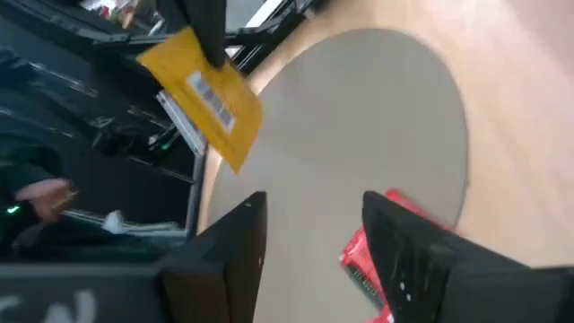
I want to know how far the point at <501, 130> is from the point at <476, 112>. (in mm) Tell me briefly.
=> That's roughly 23 mm.
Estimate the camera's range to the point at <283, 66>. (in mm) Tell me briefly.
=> I'd estimate 469 mm.
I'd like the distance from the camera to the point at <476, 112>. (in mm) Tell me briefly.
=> Close to 214 mm.
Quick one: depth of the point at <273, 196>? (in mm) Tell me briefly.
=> The depth is 358 mm.
